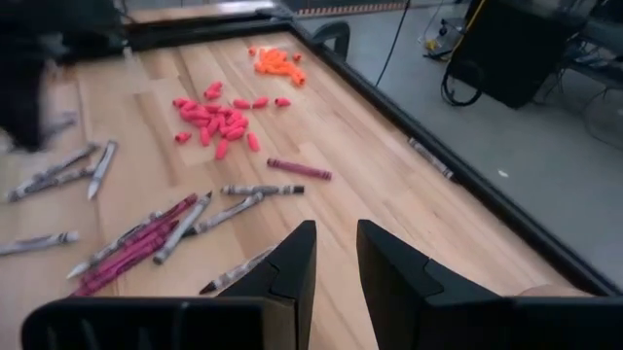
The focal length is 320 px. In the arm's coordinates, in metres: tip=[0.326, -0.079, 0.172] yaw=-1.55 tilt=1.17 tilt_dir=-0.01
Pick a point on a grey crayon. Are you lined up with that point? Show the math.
Grey crayon: pixel (230, 190)
Going straight down, the gripper lands: below the image
Gap right in the image ~ -0.082 m
Gap up in the image ~ 0.173 m
Image right, in the arm's axes = (cos(yaw), sin(yaw)) = (cos(-1.55), sin(-1.55)) = (0.021, -1.000)
Image up, in the arm's axes = (-sin(yaw), cos(yaw)) = (1.000, 0.021)
Move = gap right * image right + gap up * image up = -0.082 * (0.021, -1.000) + 0.173 * (1.000, 0.021) = (0.171, 0.086) m
New position = tip + move = (0.326, -0.079) + (0.171, 0.086) = (0.497, 0.007) m
Length of the move = sqrt(0.171**2 + 0.086**2) = 0.191 m
Lined up (within 0.02 m)? 0.191 >= 0.02, so no
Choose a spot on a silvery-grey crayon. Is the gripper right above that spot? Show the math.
Silvery-grey crayon: pixel (163, 253)
Going straight down, the gripper lands: below the image
Gap right in the image ~ -0.128 m
Gap up in the image ~ 0.090 m
Image right, in the arm's axes = (cos(yaw), sin(yaw)) = (cos(-1.55), sin(-1.55)) = (0.021, -1.000)
Image up, in the arm's axes = (-sin(yaw), cos(yaw)) = (1.000, 0.021)
Move = gap right * image right + gap up * image up = -0.128 * (0.021, -1.000) + 0.090 * (1.000, 0.021) = (0.087, 0.130) m
New position = tip + move = (0.326, -0.079) + (0.087, 0.130) = (0.413, 0.051) m
Length of the move = sqrt(0.087**2 + 0.130**2) = 0.156 m
Lined up (within 0.02 m)? 0.156 >= 0.02, so no
